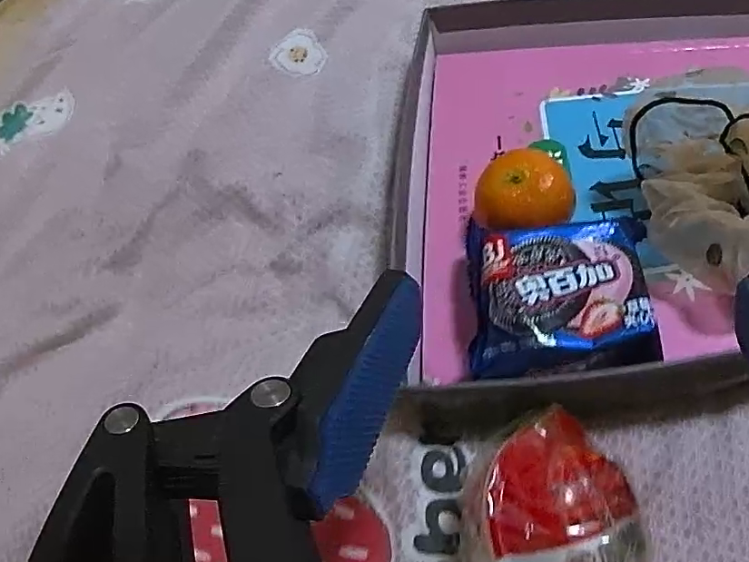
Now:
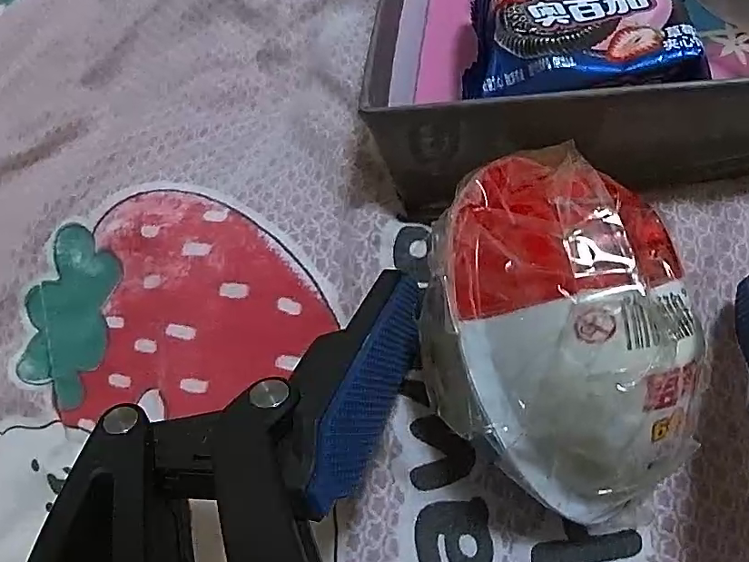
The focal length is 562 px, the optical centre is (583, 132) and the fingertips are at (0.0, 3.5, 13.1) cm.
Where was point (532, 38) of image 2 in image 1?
[520, 318]
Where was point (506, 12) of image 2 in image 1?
[497, 288]
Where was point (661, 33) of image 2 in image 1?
[623, 308]
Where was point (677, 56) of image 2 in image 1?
[635, 332]
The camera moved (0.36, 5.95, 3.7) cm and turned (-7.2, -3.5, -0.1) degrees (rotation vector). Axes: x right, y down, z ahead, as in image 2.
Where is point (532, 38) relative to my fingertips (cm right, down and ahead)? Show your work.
Same point in image 1: (520, 318)
Lens distortion: small
Without the rotation = (520, 318) rotated by (7.2, 3.5, 0.1) degrees = (556, 242)
Parallax in y = 242 - 38 = 204 px
Pixels from centre = 242 - 132 = 110 px
Depth = (focal length * move down - pixels from centre * move ahead) / parallax = (562 * 5.95 - 110 * 3.7) / 204 = (3343.9 - 407) / 204 = 2936.9 / 204 = 14.4 cm
Right of the camera = (x - centre x) * depth / focal length = (532 - 583) * 14.4 / 562 = -1.3 cm
Down from the camera = (y - centre y) * depth / focal length = (38 - 132) * 14.4 / 562 = -2.4 cm
Offset = (right, down, depth) - fingertips = (-1.3, -2.4, 14.4) - (0.0, 3.5, 13.1) = (-1.3, -5.9, 1.3) cm
If I closed now, would that point be between the fingertips? no
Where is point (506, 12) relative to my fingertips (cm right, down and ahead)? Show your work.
Same point in image 1: (497, 288)
Lens distortion: small
Without the rotation = (497, 288) rotated by (7.2, 3.5, 0.1) degrees = (533, 213)
Parallax in y = 213 - 12 = 201 px
Pixels from centre = 213 - 132 = 81 px
Depth = (focal length * move down - pixels from centre * move ahead) / parallax = (562 * 5.95 - 81 * 3.7) / 201 = (3343.9 - 299.7) / 201 = 3044.2 / 201 = 15.1 cm
Right of the camera = (x - centre x) * depth / focal length = (506 - 583) * 15.1 / 562 = -2.1 cm
Down from the camera = (y - centre y) * depth / focal length = (12 - 132) * 15.1 / 562 = -3.2 cm
Offset = (right, down, depth) - fingertips = (-2.1, -3.2, 15.1) - (0.0, 3.5, 13.1) = (-2.1, -6.7, 2.0) cm
If I closed now, would that point be between the fingertips? no
